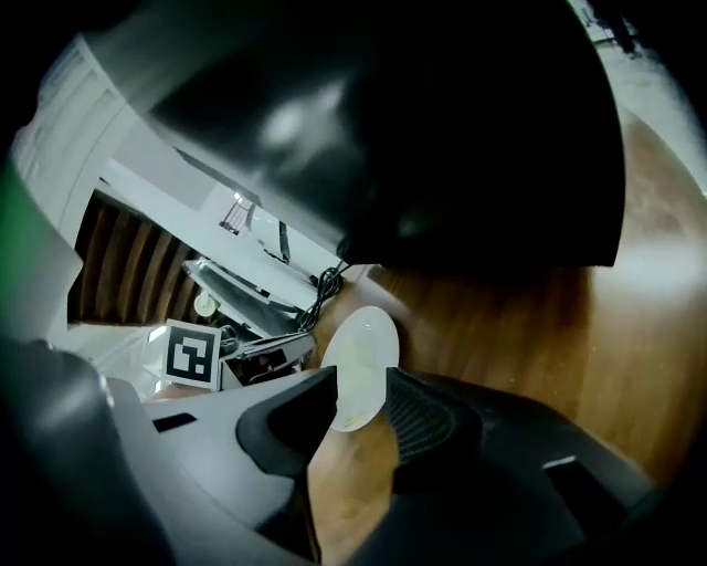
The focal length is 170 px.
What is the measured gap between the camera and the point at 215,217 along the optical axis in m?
5.151

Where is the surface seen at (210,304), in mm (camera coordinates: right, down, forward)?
(-810, 107, 774)

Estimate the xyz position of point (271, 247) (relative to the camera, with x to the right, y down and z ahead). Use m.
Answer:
(-0.697, -0.323, 1.307)

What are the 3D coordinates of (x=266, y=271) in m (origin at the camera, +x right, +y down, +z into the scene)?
(-0.546, -0.088, 0.977)

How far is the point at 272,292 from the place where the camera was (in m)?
0.985

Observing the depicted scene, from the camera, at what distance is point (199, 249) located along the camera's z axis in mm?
789

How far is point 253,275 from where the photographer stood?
3.078ft

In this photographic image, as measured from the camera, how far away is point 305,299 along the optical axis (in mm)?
1092

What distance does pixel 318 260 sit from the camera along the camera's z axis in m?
1.334

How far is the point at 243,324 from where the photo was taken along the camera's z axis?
1.597m

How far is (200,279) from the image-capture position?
70.5cm

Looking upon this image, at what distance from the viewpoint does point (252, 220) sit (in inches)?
44.45
